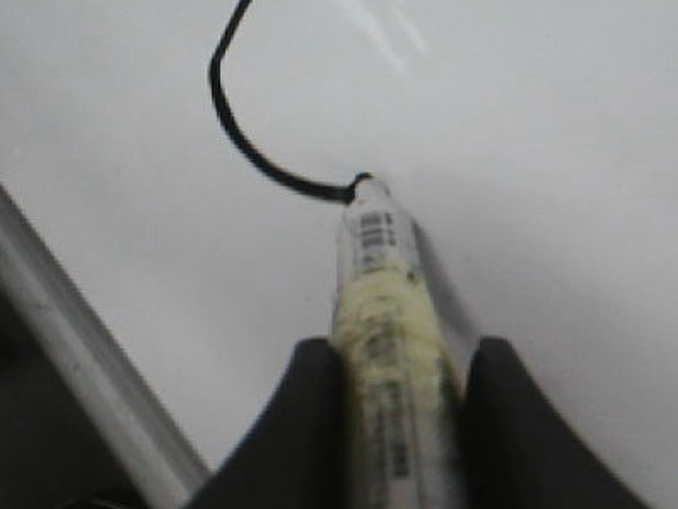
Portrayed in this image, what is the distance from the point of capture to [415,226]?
0.584ft

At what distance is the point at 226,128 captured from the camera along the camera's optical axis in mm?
202

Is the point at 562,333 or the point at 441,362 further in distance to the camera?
the point at 562,333

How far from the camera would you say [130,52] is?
8.48 inches

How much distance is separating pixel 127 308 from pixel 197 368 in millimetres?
26

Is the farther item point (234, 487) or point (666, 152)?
point (666, 152)

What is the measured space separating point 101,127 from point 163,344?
5.9cm

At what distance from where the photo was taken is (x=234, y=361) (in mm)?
210

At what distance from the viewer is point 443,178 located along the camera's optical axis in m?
0.172

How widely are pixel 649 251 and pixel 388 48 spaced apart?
0.224ft

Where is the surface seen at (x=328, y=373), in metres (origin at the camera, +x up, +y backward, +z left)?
(-0.014, -0.104, 0.001)

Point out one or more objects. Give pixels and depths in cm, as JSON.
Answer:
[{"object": "marker", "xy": [381, 265], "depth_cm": 12.8}, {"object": "stroke", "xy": [216, 82], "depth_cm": 20.2}]

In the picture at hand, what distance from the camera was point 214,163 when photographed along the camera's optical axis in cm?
20.6

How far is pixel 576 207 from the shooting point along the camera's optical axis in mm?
158

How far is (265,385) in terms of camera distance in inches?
8.11

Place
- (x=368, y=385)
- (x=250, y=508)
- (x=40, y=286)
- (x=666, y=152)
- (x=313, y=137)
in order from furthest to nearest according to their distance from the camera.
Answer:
(x=40, y=286) > (x=313, y=137) > (x=666, y=152) > (x=368, y=385) > (x=250, y=508)

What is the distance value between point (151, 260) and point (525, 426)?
14.8cm

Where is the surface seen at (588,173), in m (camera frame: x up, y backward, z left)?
(0.015, -0.157, -0.048)
